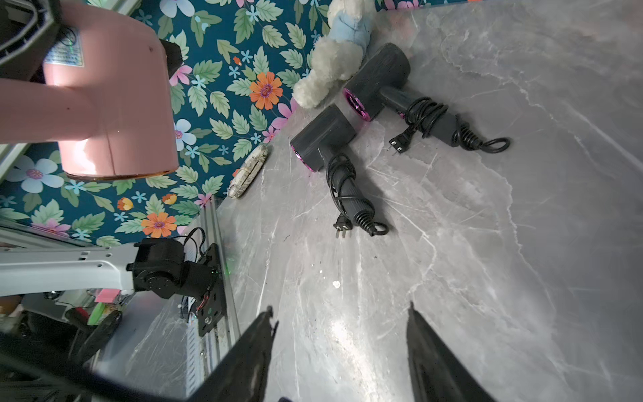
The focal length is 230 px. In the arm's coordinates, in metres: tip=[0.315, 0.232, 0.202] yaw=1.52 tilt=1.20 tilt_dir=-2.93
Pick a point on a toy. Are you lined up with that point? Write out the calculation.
Toy: pixel (334, 59)
Going straight down, the gripper lands at: (441, 359)
Error right in the picture ≈ -0.047 m
Error up in the picture ≈ 0.432 m
Picture right, in the arm's axes = (cos(yaw), sin(yaw)) = (cos(1.52), sin(1.52)) = (0.051, 0.999)
Picture up, in the arm's axes = (-sin(yaw), cos(yaw)) = (-0.999, 0.051)
Move = error right × picture right + error up × picture up = -0.047 × (0.051, 0.999) + 0.432 × (-0.999, 0.051) = (-0.434, -0.025) m
New position = tip + move = (0.315, 0.232) + (-0.434, -0.025) = (-0.119, 0.207) m
Distance to move = √((-0.434)² + (-0.025)²) = 0.435 m
Lined up (within 0.02 m)? 0.435 ≥ 0.02, so no
